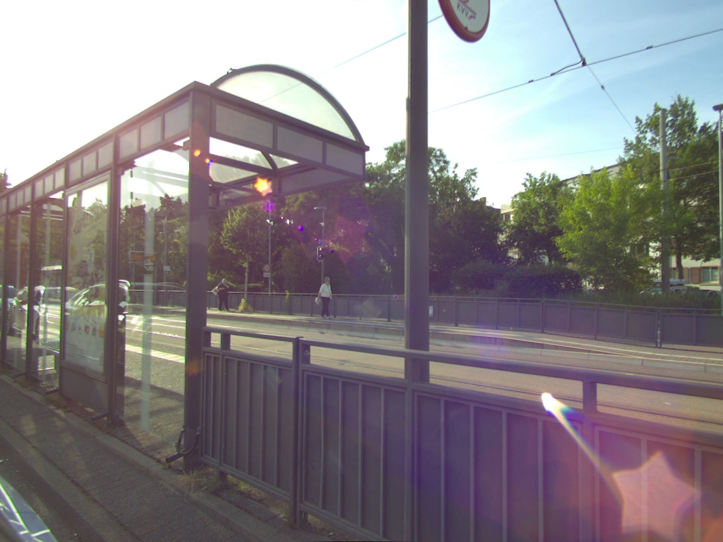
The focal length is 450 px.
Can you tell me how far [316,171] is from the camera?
16.0 feet

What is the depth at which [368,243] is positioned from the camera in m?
30.5

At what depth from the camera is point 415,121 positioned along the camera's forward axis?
1.92 m

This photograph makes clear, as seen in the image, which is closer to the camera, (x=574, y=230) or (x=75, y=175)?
(x=75, y=175)

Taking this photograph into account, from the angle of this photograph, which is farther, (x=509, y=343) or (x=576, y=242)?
(x=576, y=242)

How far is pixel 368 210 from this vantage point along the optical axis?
98.2 feet

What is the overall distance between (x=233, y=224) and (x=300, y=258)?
11081mm

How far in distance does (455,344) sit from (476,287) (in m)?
15.8

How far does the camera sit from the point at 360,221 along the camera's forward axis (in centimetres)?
3103

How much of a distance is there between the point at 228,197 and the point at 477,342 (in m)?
7.67

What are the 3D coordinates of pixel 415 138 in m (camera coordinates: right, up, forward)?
(0.23, 0.55, 1.91)

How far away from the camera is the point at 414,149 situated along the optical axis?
190cm

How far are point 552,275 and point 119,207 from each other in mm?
23155

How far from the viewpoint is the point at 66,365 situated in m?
6.98

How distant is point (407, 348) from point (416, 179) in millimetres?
10237

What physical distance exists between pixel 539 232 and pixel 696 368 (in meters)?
23.6

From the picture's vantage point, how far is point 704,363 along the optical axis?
27.4ft

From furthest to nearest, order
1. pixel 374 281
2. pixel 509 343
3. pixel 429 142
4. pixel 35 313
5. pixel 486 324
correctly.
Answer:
pixel 374 281 > pixel 486 324 > pixel 509 343 > pixel 35 313 > pixel 429 142

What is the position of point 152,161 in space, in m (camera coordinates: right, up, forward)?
(-1.62, 0.83, 3.48)

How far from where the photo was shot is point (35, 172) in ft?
18.4

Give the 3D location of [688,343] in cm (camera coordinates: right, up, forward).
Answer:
(787, -171, 1085)

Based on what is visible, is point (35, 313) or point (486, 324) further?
point (486, 324)

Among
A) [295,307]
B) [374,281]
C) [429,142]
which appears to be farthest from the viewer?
[374,281]
